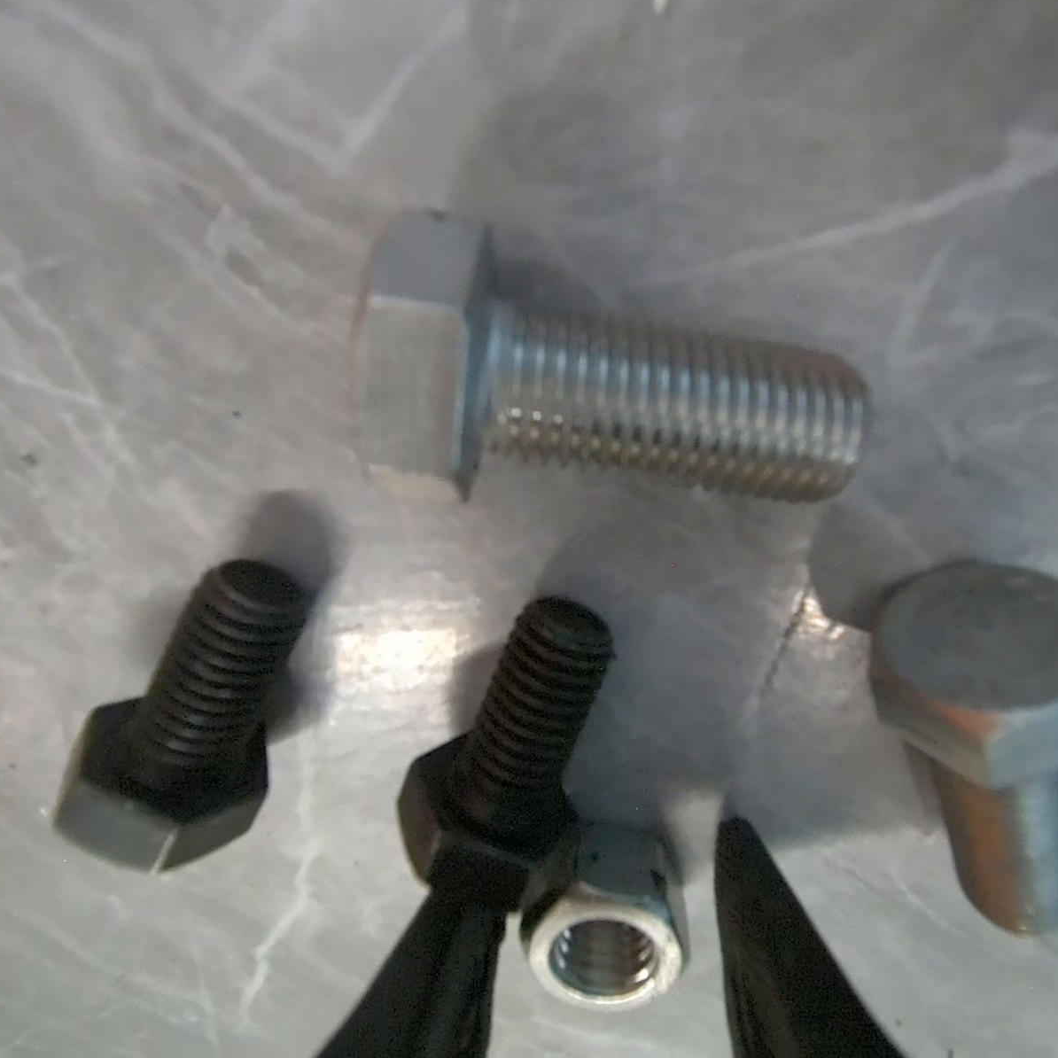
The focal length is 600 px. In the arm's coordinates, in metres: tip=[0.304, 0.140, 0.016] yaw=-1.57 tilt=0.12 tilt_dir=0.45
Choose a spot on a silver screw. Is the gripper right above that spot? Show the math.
Silver screw: at (1003, 723)
Spot straight below the gripper: (604, 851)
Error right in the image: about 0.042 m
Error up in the image: about 0.040 m
Image right, in the arm's axes = (cos(yaw), sin(yaw)) = (cos(-1.57), sin(-1.57)) = (0.001, -1.000)
Image up, in the arm's axes = (-sin(yaw), cos(yaw)) = (1.000, 0.001)
Move = error right * image right + error up * image up = 0.042 * (0.001, -1.000) + 0.040 * (1.000, 0.001) = (0.040, -0.042) m
Target = tip + move = (0.304, 0.140) + (0.040, -0.042) = (0.344, 0.098) m
Distance to move = sqrt(0.040^2 + (-0.042)^2) = 0.058 m
Lined up (within 0.02 m)? 0.058 >= 0.02, so no
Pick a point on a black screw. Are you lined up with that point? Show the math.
Black screw: at (507, 732)
Spot straight below the gripper: (604, 851)
Error right in the image: about -0.012 m
Error up in the image: about 0.029 m
Image right, in the arm's axes = (cos(yaw), sin(yaw)) = (cos(-1.57), sin(-1.57)) = (0.001, -1.000)
Image up, in the arm's axes = (-sin(yaw), cos(yaw)) = (1.000, 0.001)
Move = error right * image right + error up * image up = -0.012 * (0.001, -1.000) + 0.029 * (1.000, 0.001) = (0.029, 0.012) m
Target = tip + move = (0.304, 0.140) + (0.029, 0.012) = (0.333, 0.152) m
Distance to move = sqrt(0.029^2 + 0.012^2) = 0.031 m
Lined up (within 0.02 m)? 0.031 >= 0.02, so no
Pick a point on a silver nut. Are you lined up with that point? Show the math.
Silver nut: at (613, 953)
Spot straight below the gripper: (604, 851)
Error right in the image: about 0.002 m
Error up in the image: about -0.014 m
Image right, in the arm's axes = (cos(yaw), sin(yaw)) = (cos(-1.57), sin(-1.57)) = (0.001, -1.000)
Image up, in the arm's axes = (-sin(yaw), cos(yaw)) = (1.000, 0.001)
Move = error right * image right + error up * image up = 0.002 * (0.001, -1.000) + (-0.014) * (1.000, 0.001) = (-0.014, -0.002) m
Target = tip + move = (0.304, 0.140) + (-0.014, -0.002) = (0.290, 0.138) m
Distance to move = sqrt((-0.014)^2 + (-0.002)^2) = 0.014 m
Lined up (within 0.02 m)? 0.014 < 0.02, so yes
